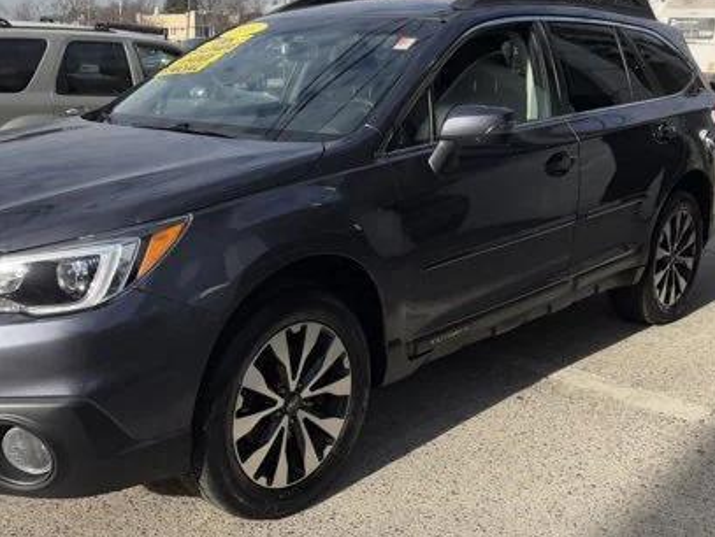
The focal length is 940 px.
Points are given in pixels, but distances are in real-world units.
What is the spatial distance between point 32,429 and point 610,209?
10.4ft

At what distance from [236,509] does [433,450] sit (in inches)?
40.6

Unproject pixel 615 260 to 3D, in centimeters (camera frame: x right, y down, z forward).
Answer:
(132, -4, 498)

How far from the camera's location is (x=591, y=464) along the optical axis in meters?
3.82

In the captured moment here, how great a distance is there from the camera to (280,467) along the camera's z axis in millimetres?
3211

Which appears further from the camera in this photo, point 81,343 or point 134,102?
point 134,102

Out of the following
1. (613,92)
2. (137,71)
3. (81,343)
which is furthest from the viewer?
(137,71)

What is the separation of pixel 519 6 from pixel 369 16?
0.73 metres

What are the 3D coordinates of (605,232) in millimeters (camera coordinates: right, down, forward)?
(1223, -181, 4798)

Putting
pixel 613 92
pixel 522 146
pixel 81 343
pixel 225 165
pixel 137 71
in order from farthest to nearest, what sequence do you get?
pixel 137 71 → pixel 613 92 → pixel 522 146 → pixel 225 165 → pixel 81 343

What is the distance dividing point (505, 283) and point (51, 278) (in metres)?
2.12

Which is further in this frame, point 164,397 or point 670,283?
point 670,283

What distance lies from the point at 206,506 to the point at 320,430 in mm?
485

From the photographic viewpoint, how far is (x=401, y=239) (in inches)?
138

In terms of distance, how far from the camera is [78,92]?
8.28 meters

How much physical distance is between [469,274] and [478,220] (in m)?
0.22

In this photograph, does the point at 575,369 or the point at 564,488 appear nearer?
the point at 564,488

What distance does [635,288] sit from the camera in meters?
5.41

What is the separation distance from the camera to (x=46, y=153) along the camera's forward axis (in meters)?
3.44

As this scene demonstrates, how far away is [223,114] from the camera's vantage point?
3.89 metres

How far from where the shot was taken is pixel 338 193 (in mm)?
3263

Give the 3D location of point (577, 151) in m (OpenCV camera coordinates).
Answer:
(1.02, -0.55, 4.51)

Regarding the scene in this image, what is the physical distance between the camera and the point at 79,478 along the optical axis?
2670mm
